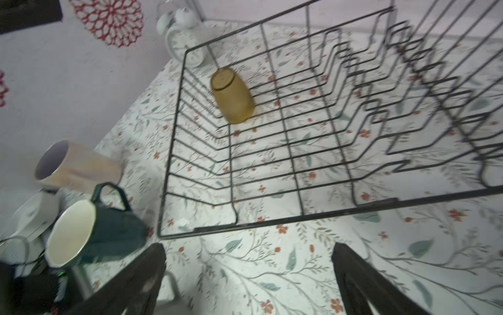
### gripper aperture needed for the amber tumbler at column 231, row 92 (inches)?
Around 2.5 inches.

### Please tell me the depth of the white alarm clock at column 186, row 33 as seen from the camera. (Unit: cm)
Around 44.6 centimeters.

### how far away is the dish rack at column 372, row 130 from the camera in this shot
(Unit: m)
Around 0.293 meters.

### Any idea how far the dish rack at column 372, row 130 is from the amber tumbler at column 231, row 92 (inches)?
Around 9.7 inches.

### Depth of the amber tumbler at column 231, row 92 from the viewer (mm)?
Around 309 millimeters.

